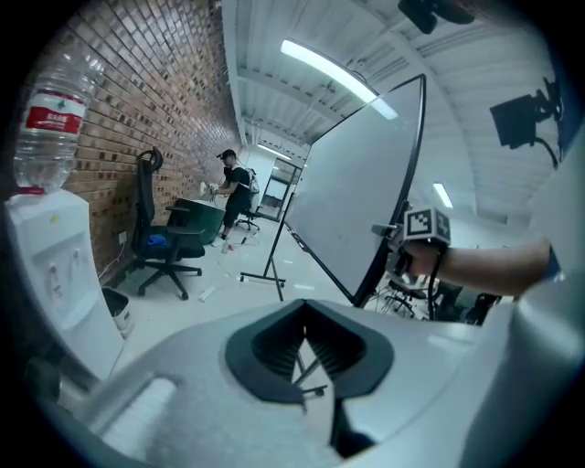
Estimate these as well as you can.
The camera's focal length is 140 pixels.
Query: How far away from the viewer does pixel (265, 286) sit? Round it.
Result: Approximately 1.5 m.
Query: Can you tell if the whiteboard at pixel (352, 201) is closer to the camera than pixel (240, 271)?
Result: yes
Query: Which is further off, pixel (213, 135) or pixel (239, 118)?
Result: It's pixel (239, 118).
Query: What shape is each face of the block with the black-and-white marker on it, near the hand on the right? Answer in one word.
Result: Square
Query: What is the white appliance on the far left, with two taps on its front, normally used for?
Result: Dispensing drinking water
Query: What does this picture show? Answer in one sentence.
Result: A fisheye view past a gripper's black jaws shows an office-like room with a brick wall, a water dispenser, a rolling chair, a whiteboard on a stand and a person in dark clothes and a cap.
Query: Using depth, how far is pixel (380, 303) from the whiteboard at pixel (352, 201)? Round it.
Result: Approximately 2.2 m.
